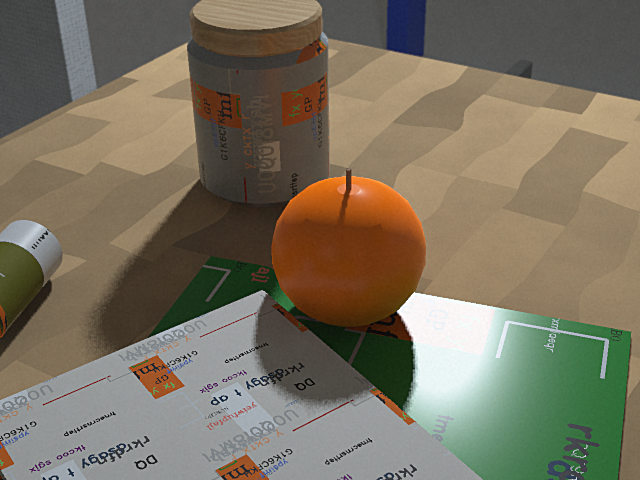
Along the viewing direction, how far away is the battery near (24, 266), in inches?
17.6in
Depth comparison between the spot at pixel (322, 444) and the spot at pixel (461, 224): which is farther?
The spot at pixel (461, 224)
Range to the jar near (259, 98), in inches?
19.6in
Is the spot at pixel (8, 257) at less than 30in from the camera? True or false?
True
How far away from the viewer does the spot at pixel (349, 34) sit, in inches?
131.9in
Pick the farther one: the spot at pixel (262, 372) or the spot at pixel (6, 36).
The spot at pixel (6, 36)
